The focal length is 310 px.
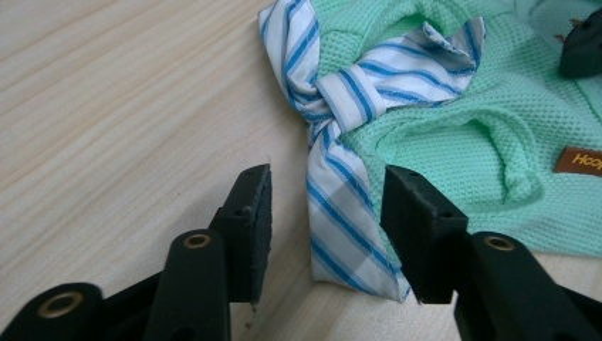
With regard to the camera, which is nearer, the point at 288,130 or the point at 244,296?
the point at 244,296

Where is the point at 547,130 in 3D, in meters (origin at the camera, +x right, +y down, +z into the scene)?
(0.115, -0.019, 0.143)

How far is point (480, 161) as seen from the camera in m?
0.14

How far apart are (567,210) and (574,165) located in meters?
0.02

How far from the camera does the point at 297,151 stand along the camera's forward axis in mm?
140

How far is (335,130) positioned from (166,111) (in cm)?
7.9

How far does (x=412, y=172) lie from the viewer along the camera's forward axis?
9.2 centimetres

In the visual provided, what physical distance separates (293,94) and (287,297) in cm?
8.4

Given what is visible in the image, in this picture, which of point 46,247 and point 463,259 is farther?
point 46,247

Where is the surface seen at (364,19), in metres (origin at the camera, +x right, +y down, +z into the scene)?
(0.030, -0.072, 0.145)

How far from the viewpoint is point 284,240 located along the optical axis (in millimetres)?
125

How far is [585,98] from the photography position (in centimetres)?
15.1

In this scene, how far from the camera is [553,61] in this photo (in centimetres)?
15.8

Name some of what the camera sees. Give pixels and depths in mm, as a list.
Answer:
- small mint-green knit shirt (456, 128): 148 mm
- brown label (578, 159): 144 mm

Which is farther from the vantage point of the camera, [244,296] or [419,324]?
[419,324]

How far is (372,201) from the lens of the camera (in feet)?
0.34

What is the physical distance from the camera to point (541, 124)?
14.3 cm

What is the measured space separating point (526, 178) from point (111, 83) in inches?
7.75
